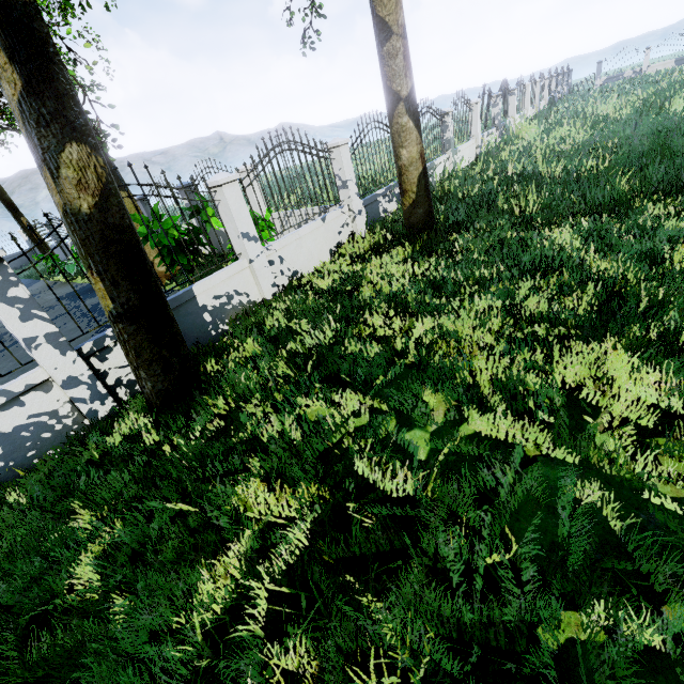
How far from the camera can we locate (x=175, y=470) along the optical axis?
325 centimetres

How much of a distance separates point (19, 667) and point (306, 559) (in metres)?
1.82

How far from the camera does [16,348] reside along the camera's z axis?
918 centimetres

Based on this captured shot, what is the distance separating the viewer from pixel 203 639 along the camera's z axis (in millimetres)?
2125

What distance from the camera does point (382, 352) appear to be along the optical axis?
4.03m

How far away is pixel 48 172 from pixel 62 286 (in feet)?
52.3

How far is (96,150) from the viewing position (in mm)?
3174

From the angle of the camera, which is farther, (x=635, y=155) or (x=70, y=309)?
(x=70, y=309)

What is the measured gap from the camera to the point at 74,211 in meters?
3.17

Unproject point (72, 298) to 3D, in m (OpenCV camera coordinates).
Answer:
(-10.10, -1.62, 12.80)

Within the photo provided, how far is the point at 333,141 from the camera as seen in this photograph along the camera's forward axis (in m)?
7.55

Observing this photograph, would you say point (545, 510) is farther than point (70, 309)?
No

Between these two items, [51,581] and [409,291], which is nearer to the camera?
[51,581]

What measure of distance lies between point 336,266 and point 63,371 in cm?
478

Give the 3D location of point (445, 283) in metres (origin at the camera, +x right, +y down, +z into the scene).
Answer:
(1.54, -0.87, 5.10)

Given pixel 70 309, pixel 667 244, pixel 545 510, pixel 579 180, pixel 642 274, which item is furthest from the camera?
pixel 70 309

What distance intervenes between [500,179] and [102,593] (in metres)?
11.3

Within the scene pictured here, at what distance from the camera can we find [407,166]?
6250mm

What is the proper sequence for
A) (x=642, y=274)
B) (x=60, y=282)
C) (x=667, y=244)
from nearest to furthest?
(x=642, y=274) < (x=667, y=244) < (x=60, y=282)

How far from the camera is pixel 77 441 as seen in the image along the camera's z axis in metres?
4.18

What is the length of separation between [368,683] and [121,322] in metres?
3.67

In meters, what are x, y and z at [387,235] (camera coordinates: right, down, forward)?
(1.02, -2.38, 7.64)

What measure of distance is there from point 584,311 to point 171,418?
4856 mm
